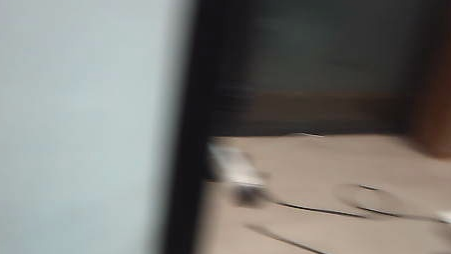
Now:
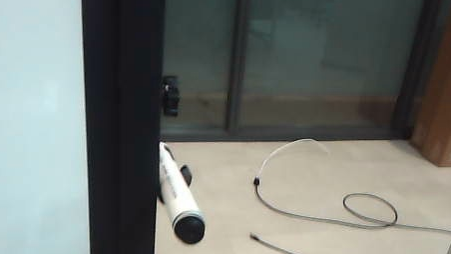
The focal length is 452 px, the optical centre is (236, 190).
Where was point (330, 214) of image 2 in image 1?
[329, 205]
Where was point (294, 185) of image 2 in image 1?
[295, 176]
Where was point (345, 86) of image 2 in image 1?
[345, 81]
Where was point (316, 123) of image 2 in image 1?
[317, 117]
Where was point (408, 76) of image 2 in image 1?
[407, 71]
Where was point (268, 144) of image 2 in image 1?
[270, 137]
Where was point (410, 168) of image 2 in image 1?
[408, 161]
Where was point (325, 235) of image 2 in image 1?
[324, 224]
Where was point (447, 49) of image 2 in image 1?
[445, 45]
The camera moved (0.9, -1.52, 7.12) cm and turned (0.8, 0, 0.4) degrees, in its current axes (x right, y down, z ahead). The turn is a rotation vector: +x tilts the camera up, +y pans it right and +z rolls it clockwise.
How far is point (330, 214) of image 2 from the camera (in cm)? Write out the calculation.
Same point in image 1: (329, 205)
Lens distortion: small
Corrected for the turn = (329, 205) rotated by (-0.8, 0, -0.4) degrees = (329, 211)
Shift in y = 211 - 214 = -3 px, too small to triangulate
Depth by eye ≈ 195.8 cm
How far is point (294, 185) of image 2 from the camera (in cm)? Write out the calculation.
Same point in image 1: (295, 176)
Lens distortion: small
Corrected for the turn = (295, 176) rotated by (-0.8, 0, -0.4) degrees = (295, 182)
Shift in y = 182 - 185 = -3 px, too small to triangulate
Depth by eye ≈ 215.7 cm
